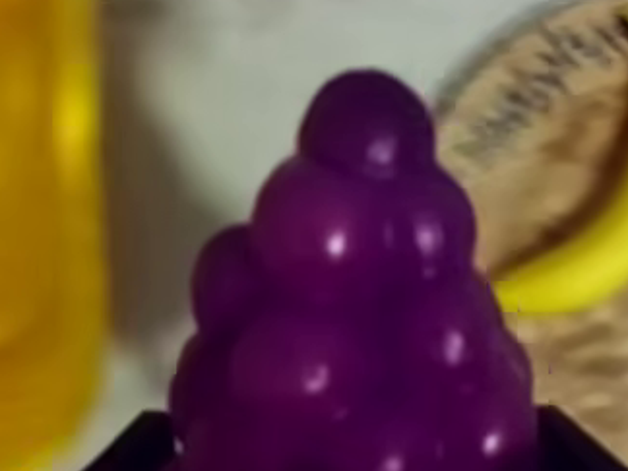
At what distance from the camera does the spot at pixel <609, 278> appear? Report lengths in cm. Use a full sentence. In this image, the depth of the spot at pixel <609, 278> is roughly 32 centimetres.
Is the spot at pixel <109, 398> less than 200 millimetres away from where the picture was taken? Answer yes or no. no
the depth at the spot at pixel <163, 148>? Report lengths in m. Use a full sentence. Looking through the camera, the spot at pixel <163, 148> is about 0.34 metres away.
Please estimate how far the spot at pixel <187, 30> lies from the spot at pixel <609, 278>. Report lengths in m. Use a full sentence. The estimated distance from the spot at pixel <609, 278> to the spot at pixel <187, 30> is 0.22 metres.
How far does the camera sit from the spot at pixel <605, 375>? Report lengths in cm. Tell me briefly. The spot at pixel <605, 375> sits 36 centimetres from the camera.
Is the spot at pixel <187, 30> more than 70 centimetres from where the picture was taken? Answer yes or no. no
